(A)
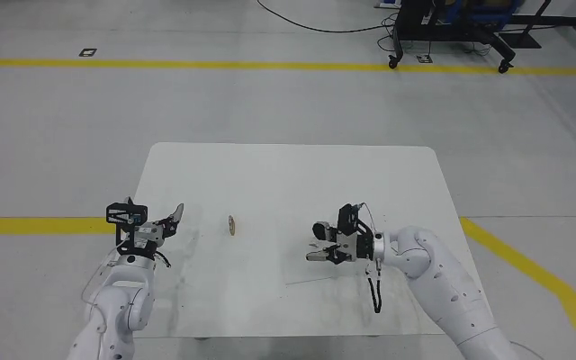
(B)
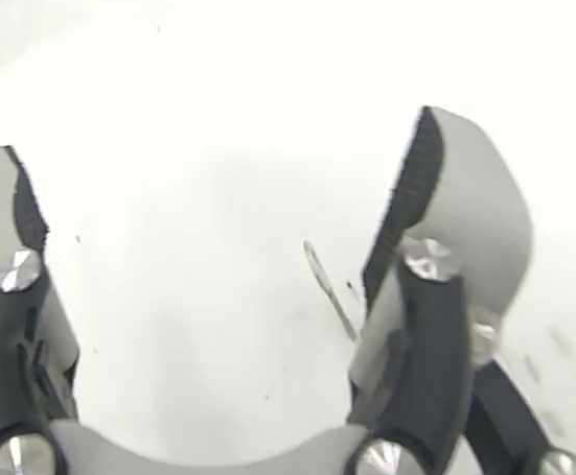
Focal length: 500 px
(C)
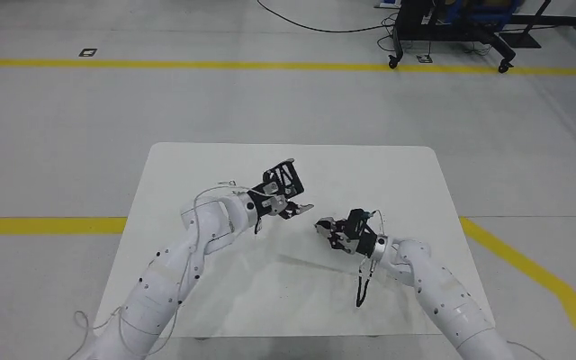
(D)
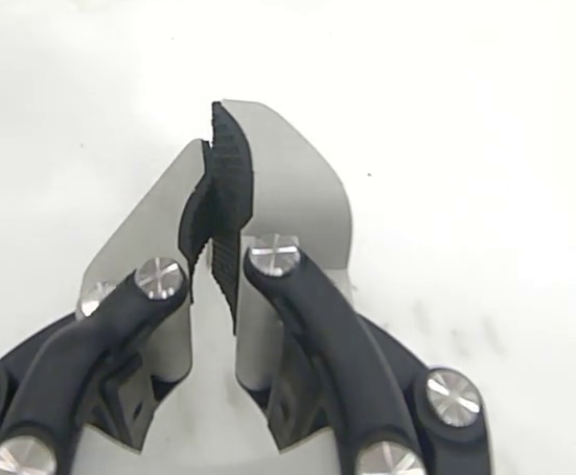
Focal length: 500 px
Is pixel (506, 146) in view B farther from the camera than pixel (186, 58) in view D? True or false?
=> false
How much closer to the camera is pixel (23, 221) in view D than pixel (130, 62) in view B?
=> 9.1cm
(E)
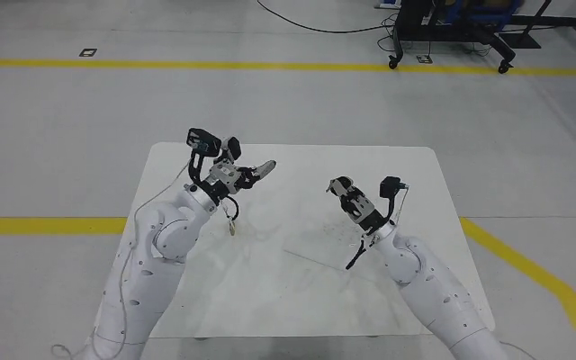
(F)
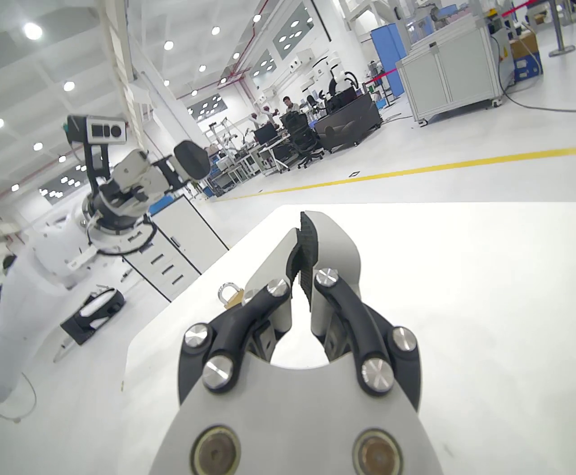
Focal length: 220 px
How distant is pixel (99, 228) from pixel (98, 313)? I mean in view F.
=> 446.6cm
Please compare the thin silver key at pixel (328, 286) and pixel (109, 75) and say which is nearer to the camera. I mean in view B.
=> the thin silver key at pixel (328, 286)
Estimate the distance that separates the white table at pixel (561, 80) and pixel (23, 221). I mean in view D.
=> 24.9cm
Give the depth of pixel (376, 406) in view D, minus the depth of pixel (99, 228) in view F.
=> -27.1cm
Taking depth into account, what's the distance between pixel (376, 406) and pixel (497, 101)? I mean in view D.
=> 20.7cm
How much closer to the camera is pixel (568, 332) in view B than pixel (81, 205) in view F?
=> 18.0cm
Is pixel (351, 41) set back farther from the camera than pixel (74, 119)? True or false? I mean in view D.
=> true
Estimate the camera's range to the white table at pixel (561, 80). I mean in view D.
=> 24.8cm
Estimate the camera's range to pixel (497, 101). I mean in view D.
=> 23.8cm
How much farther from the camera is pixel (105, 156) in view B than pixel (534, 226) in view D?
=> 4.9cm
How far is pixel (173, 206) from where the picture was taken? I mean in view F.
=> 205.3cm
